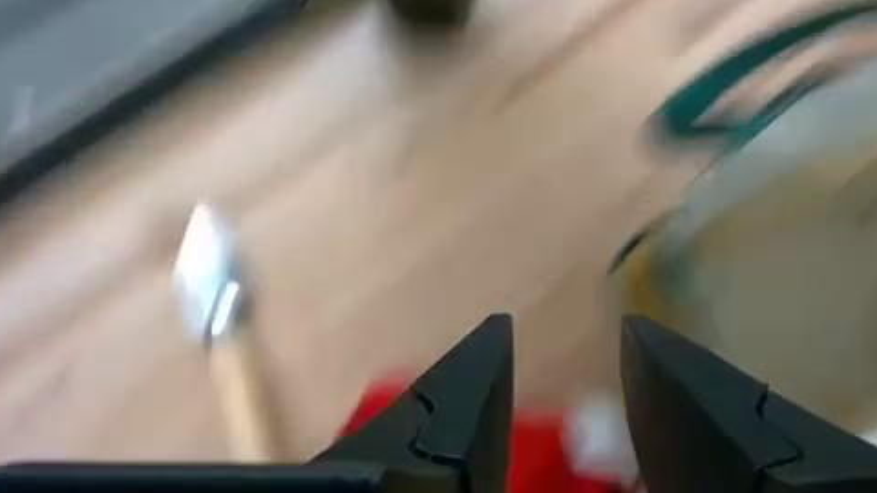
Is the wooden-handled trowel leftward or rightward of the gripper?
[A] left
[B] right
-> [A]
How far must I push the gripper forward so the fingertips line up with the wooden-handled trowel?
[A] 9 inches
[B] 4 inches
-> [A]
